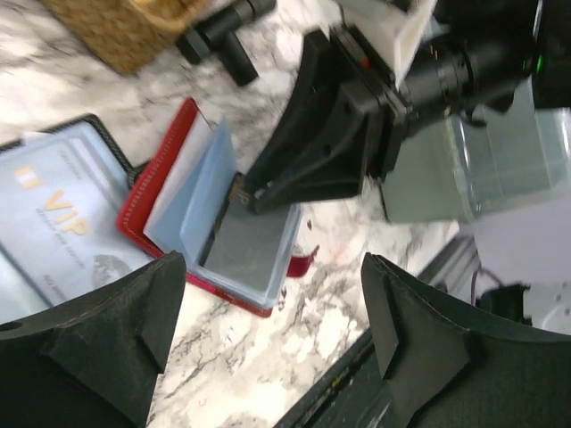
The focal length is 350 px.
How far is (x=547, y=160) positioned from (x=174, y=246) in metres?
0.366

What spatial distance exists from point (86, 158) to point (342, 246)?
0.273 m

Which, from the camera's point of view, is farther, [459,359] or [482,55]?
[482,55]

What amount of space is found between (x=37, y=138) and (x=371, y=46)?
7.55 inches

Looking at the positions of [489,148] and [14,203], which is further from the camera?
[489,148]

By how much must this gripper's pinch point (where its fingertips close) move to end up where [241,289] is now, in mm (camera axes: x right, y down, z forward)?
(-27, 32, 102)

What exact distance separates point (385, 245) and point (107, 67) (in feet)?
1.232

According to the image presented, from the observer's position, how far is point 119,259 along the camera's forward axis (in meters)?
0.204

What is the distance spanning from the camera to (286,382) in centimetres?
30.3

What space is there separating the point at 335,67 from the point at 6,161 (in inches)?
7.37

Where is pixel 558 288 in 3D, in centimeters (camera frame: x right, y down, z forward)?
(30.0, 7.8, 38.5)

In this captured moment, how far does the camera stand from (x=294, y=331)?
321 mm

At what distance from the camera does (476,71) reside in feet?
0.711

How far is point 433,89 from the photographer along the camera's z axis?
0.706 ft

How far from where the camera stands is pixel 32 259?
0.174m

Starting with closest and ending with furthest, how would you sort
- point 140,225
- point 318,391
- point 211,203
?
1. point 140,225
2. point 211,203
3. point 318,391

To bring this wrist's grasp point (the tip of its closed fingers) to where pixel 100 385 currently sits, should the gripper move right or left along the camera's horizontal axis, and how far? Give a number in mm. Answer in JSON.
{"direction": "left", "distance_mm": 39}

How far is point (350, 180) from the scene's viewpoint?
248 millimetres

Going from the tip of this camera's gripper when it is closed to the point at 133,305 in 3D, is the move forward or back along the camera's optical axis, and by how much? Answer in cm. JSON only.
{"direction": "back", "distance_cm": 4.7}

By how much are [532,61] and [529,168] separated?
177 mm

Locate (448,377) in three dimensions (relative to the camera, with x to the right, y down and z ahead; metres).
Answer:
(0.034, 0.034, 0.074)

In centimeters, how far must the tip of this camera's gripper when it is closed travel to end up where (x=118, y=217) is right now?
10.0

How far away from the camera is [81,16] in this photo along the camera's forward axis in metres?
0.202

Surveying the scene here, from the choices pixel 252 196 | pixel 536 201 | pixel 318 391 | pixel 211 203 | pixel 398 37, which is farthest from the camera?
pixel 536 201

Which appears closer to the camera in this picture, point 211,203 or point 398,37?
point 398,37

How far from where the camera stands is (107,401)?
0.088 meters

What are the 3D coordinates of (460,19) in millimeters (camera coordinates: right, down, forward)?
(105, -122, 211)
